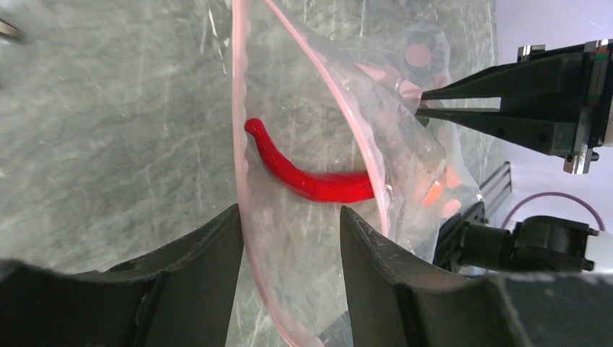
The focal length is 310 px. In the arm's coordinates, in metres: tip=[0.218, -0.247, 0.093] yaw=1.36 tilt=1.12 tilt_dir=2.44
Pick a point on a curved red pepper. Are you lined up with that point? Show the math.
Curved red pepper: at (341, 187)
Spot straight below the gripper: (211, 203)
Gap right in the picture ~ 0.105 m
Gap up in the picture ~ 0.010 m
Picture right, in the arm's axes = (cos(yaw), sin(yaw)) = (cos(1.36), sin(1.36)) = (0.209, 0.978)
Picture up, in the arm's axes = (-sin(yaw), cos(yaw)) = (-0.978, 0.209)
Move = gap right * picture right + gap up * picture up = 0.105 * (0.209, 0.978) + 0.010 * (-0.978, 0.209) = (0.012, 0.105) m
Target = tip + move = (0.218, -0.247) + (0.012, 0.105) = (0.230, -0.142) m
Length of the move = sqrt(0.012**2 + 0.105**2) = 0.106 m
Lined up (within 0.02 m)? 0.106 >= 0.02, so no
